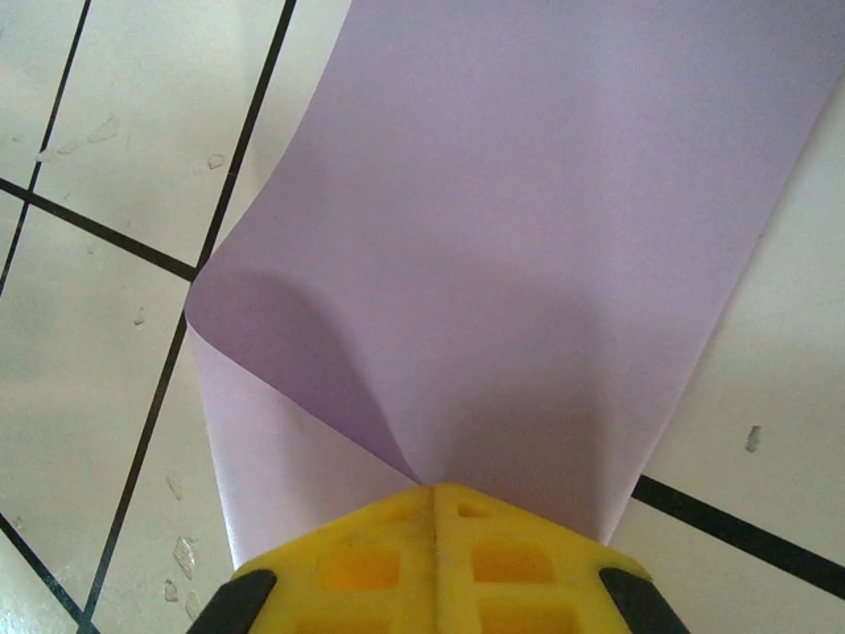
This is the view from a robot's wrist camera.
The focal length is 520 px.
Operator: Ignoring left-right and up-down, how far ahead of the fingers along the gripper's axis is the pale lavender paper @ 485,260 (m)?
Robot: 0.022
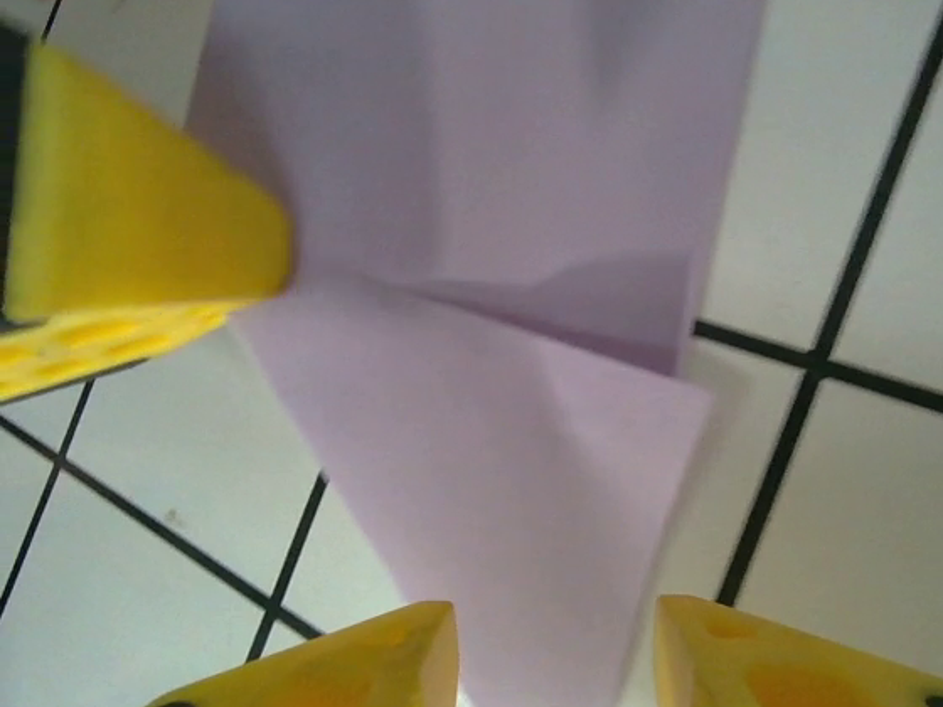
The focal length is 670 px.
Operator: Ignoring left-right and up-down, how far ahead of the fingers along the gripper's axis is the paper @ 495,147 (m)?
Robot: 0.101
